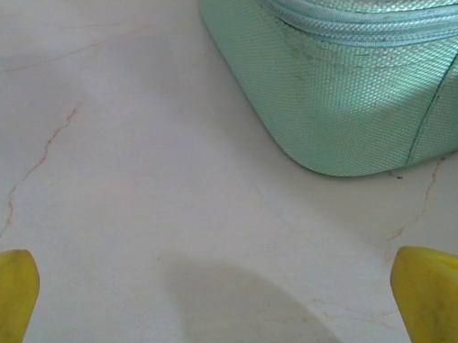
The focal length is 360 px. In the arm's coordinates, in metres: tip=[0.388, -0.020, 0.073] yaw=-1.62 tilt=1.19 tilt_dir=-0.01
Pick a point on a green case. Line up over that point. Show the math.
Green case: pixel (342, 55)
Where the gripper would land: (228, 326)
Offset right in the image ≈ 0.046 m
Offset up in the image ≈ 0.064 m
Image right, in the arm's axes = (cos(yaw), sin(yaw)) = (cos(-1.62), sin(-1.62)) = (-0.049, -0.999)
Image up, in the arm's axes = (-sin(yaw), cos(yaw)) = (0.999, -0.049)
Move = offset right × image right + offset up × image up = 0.046 × (-0.049, -0.999) + 0.064 × (0.999, -0.049) = (0.062, -0.049) m
Target = tip + move = (0.388, -0.020) + (0.062, -0.049) = (0.450, -0.069) m
Distance to move = √(0.062² + (-0.049)²) = 0.079 m
Lined up already (within 0.02 m)? 0.079 ≥ 0.02, so no
